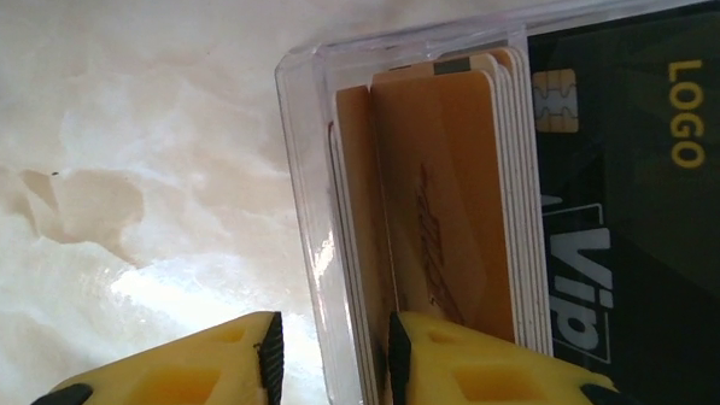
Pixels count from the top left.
How should the TCP move, along its own three axes, to reach the cards at (443, 199)?
[A] right: 1.9 cm / up: 2.8 cm / forward: 0.5 cm
[B] right: 1.9 cm / down: 2.8 cm / forward: 0.5 cm
=> [A]
